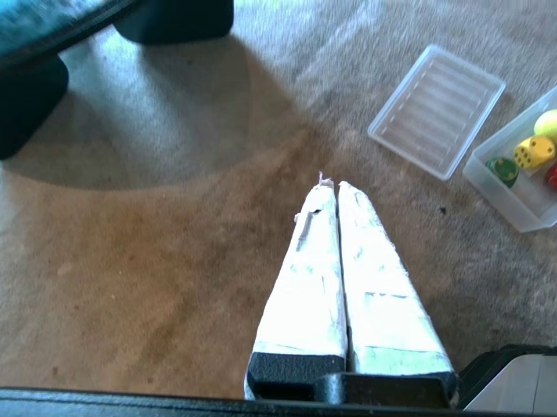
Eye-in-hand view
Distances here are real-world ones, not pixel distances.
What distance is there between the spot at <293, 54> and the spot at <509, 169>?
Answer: 50.5 cm
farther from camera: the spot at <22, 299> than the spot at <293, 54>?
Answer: no
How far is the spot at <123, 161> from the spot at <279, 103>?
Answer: 34.0 cm
